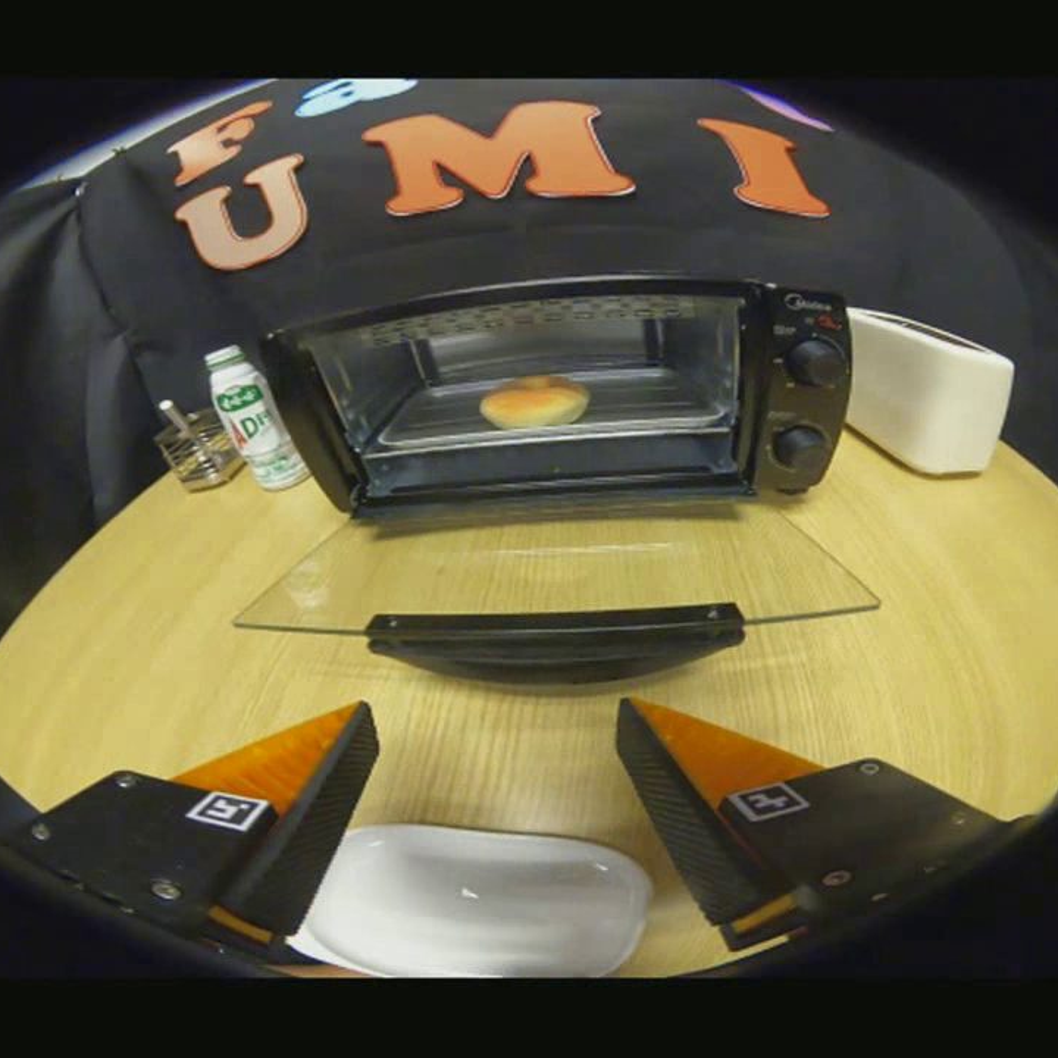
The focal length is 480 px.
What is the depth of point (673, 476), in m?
0.289
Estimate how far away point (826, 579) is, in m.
0.234
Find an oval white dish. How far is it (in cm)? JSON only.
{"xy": [479, 900], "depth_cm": 14.1}
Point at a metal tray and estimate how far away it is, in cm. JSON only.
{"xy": [670, 419], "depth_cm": 28.1}
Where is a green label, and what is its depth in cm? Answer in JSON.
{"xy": [241, 398], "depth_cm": 40.7}
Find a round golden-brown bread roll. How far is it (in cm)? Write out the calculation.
Position in the image: (534, 401)
Endpoints: (479, 407), (589, 398)
Span in pixels = sqrt((589 - 479)^2 + (407 - 398)^2) = 110 px
Physical span: about 7.6 cm
Depth = focal length * physical span / span in pixels = 480 * 7.6 / 110 = 33.2 cm
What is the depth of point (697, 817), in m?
0.076
